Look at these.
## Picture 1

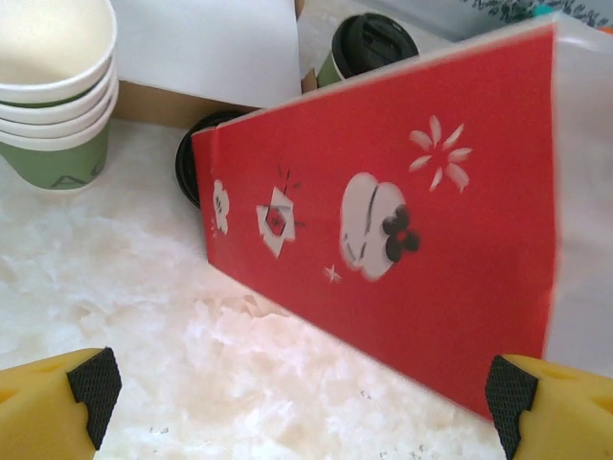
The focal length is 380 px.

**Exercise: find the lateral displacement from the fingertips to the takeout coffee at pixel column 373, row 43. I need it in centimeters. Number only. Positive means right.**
6.0

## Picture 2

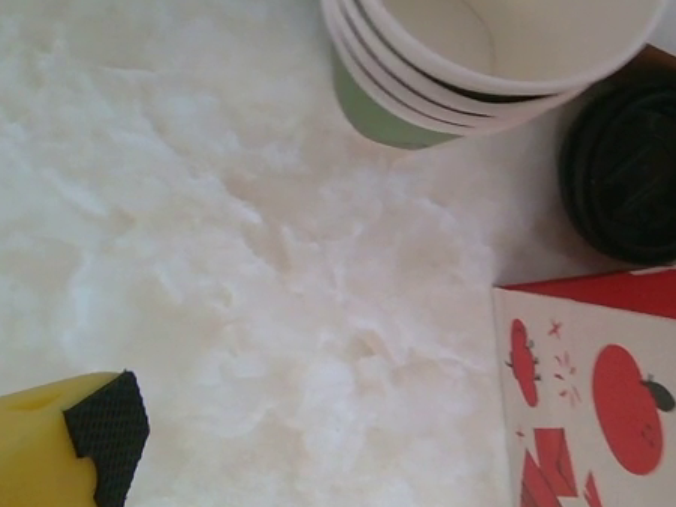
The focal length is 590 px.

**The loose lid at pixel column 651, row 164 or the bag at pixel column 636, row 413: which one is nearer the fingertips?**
bag

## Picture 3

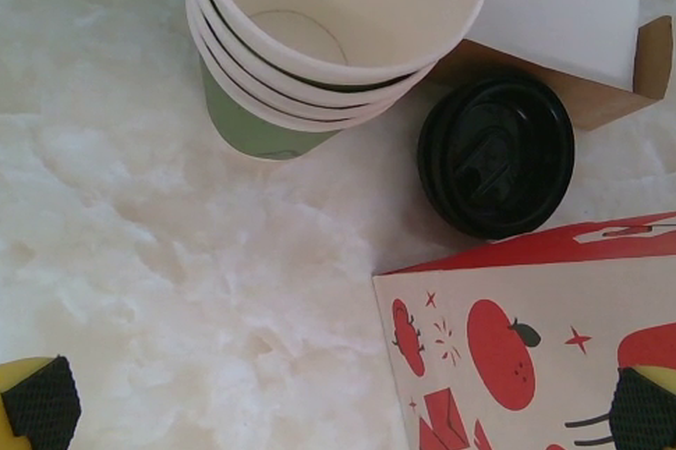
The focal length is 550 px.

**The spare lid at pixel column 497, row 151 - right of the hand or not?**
yes

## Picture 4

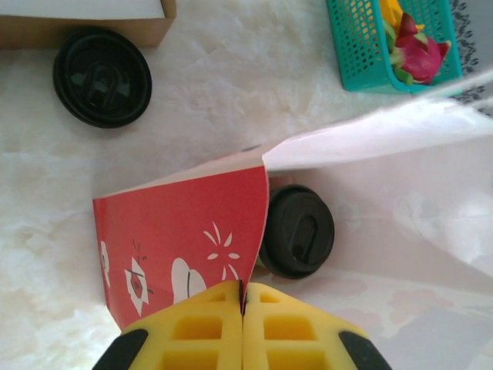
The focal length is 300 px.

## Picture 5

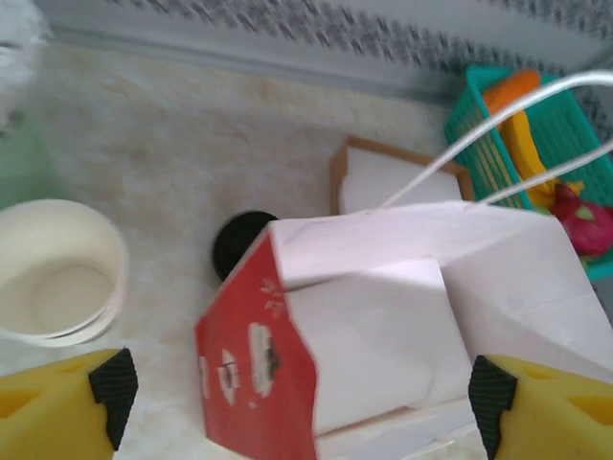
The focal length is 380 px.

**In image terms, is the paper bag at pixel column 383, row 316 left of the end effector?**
no

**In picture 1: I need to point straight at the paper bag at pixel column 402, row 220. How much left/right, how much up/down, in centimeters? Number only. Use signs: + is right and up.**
[3.7, 1.4]

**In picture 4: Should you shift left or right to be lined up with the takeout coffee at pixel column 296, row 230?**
right

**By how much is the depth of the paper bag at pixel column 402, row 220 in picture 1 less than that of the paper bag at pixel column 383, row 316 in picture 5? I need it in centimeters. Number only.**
18.0

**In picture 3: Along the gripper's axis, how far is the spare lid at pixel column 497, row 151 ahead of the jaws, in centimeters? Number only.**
22.1

